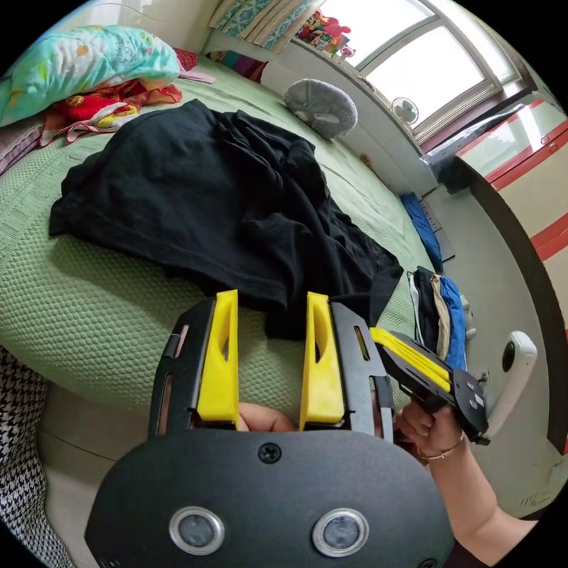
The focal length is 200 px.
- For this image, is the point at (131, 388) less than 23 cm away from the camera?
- yes
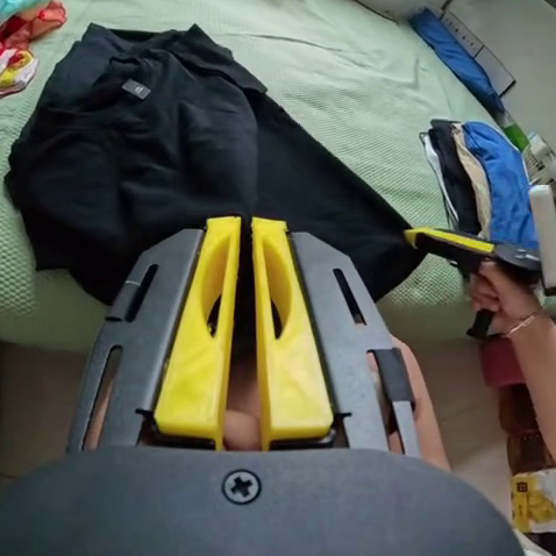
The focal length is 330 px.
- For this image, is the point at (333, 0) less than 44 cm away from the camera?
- no
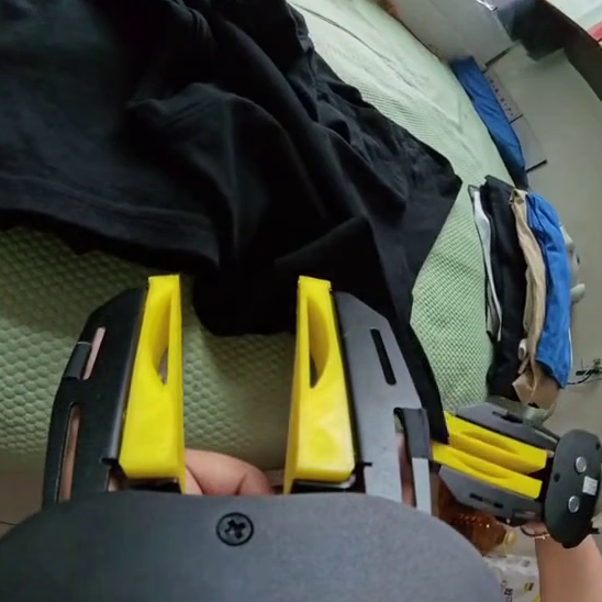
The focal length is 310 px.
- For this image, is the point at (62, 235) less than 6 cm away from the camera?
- no
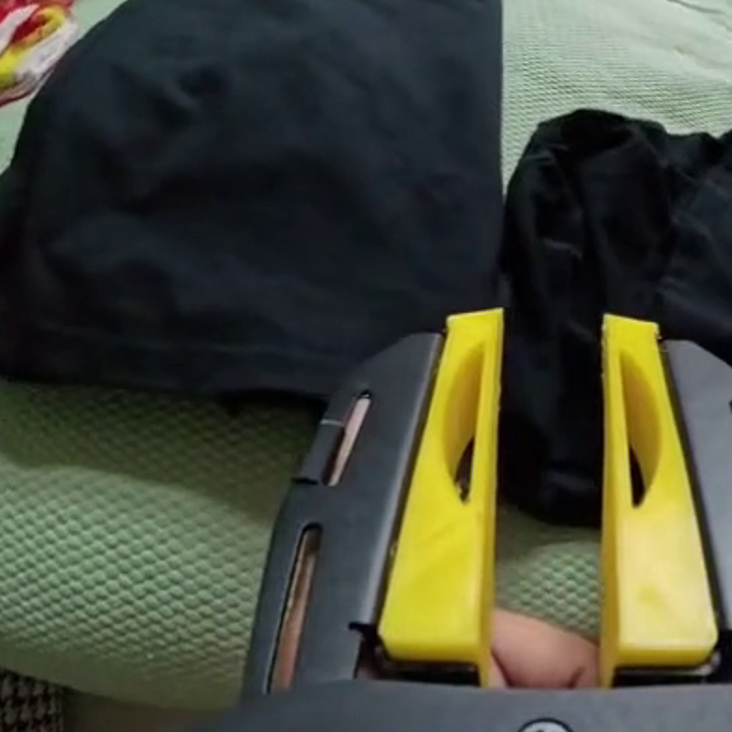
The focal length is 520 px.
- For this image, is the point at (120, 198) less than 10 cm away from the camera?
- no
